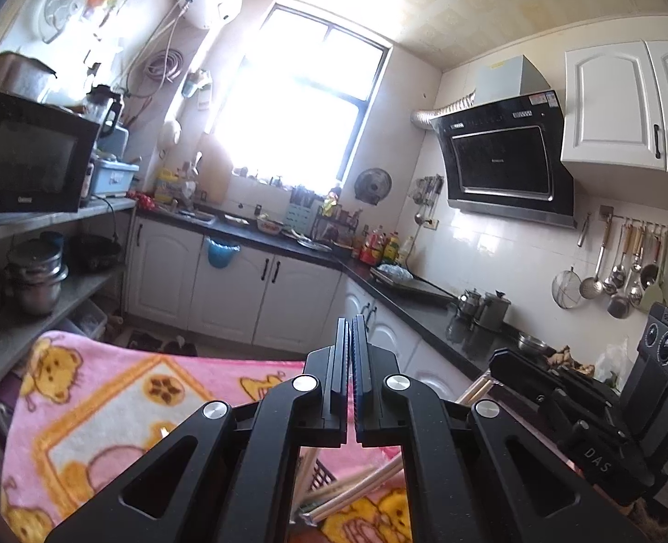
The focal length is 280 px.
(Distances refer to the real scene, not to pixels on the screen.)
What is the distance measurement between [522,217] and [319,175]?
1.529 m

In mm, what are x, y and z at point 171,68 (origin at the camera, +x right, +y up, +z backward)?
(-990, 1196, -1167)

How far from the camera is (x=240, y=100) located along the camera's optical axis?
5.988 ft

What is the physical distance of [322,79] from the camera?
1972 millimetres

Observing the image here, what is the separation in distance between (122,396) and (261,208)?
1.747 m

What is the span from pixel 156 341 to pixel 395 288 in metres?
1.359

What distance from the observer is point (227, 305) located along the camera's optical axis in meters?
1.547

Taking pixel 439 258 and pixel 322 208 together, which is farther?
pixel 322 208

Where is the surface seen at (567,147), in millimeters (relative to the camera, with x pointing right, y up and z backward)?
(843, 442, -698)

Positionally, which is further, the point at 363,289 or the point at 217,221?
the point at 217,221

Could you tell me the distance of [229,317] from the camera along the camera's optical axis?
157.1 cm

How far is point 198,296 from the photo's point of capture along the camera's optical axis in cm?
148.3

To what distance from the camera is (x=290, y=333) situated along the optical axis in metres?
1.711

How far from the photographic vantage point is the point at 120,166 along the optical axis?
961mm

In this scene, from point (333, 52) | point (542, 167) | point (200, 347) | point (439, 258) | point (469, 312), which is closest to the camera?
point (542, 167)

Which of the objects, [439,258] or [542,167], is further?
[439,258]

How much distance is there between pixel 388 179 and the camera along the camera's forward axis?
216.3cm

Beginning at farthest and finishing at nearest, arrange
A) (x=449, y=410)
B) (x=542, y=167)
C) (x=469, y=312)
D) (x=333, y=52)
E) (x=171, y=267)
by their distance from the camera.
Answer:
(x=333, y=52) > (x=171, y=267) > (x=469, y=312) > (x=542, y=167) > (x=449, y=410)

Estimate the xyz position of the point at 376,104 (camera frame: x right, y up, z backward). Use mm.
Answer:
(341, 1378, -2042)

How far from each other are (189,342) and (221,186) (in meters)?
1.077

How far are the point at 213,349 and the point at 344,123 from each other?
76.72 inches

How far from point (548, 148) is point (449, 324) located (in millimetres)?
865

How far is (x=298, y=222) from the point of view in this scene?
2.078 metres
